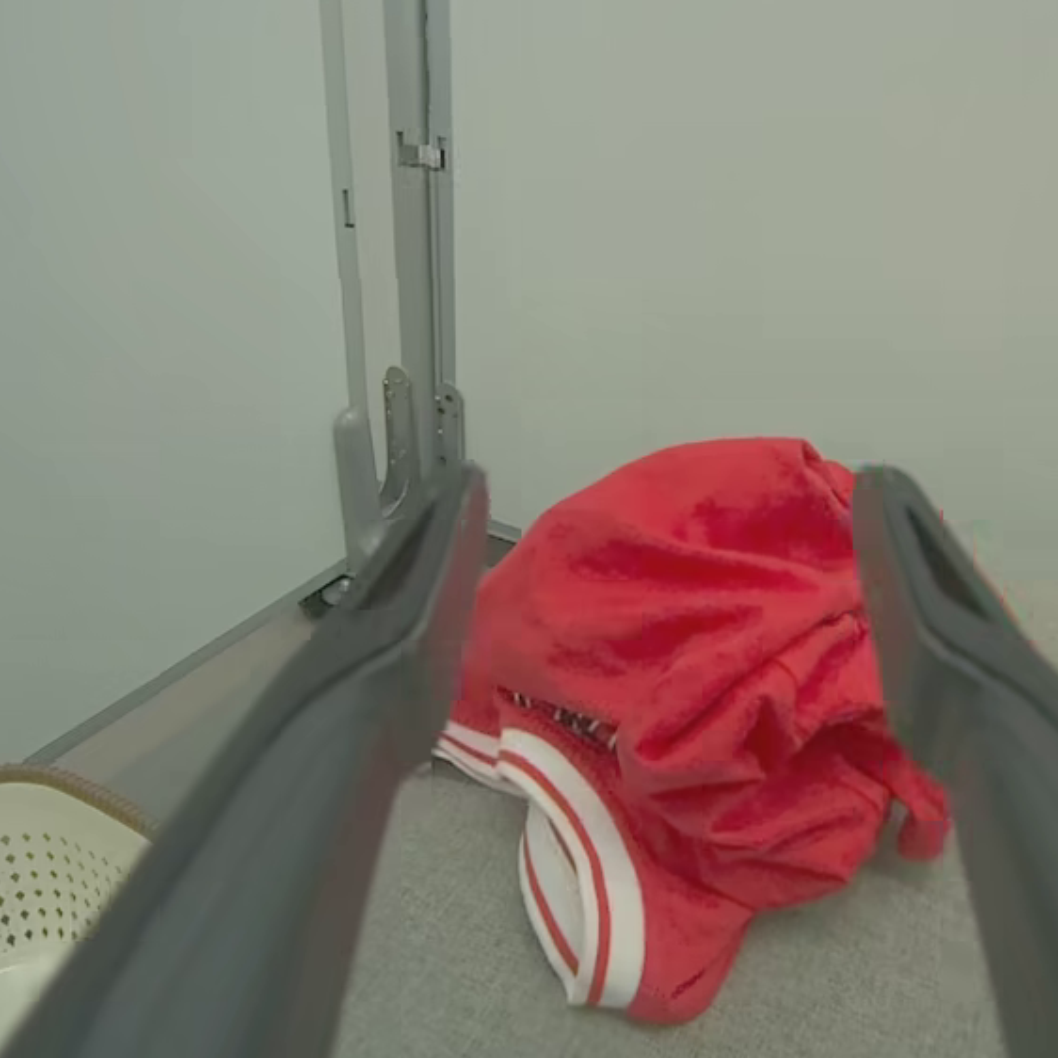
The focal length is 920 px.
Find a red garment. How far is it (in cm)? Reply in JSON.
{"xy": [697, 701], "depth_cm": 25.2}
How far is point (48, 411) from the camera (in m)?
0.64
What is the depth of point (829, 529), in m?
0.31
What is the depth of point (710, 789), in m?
0.26
